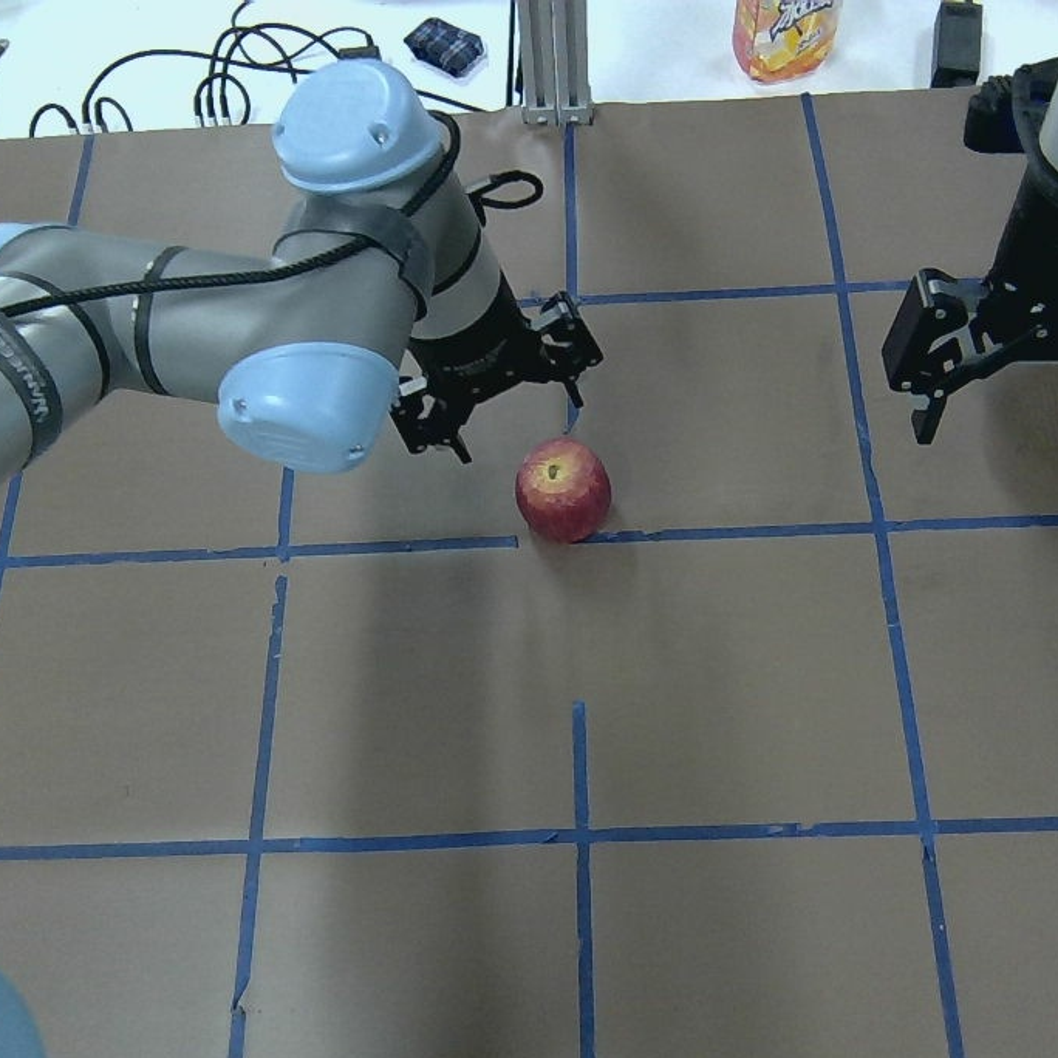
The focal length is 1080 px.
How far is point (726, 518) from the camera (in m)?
0.89
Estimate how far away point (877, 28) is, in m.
1.21
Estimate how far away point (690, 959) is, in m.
0.75
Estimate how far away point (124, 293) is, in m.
0.51
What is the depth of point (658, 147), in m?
1.05
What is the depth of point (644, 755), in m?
0.81
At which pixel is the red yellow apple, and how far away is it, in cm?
(563, 484), 84.0 cm
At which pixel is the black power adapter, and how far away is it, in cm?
(958, 27), 117.1 cm
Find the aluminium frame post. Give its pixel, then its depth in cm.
(554, 34), 97.4 cm
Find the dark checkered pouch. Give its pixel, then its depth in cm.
(452, 50), 121.0 cm
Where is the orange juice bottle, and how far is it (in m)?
(774, 40), 1.145 m
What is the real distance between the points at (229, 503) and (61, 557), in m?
0.15
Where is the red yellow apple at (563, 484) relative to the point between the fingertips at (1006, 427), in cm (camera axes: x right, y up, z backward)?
-24.1, -1.5, -24.5
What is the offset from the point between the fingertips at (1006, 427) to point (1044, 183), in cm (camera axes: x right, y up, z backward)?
-3.8, 9.0, 12.9
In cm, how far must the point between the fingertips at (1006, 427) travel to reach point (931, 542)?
28.3
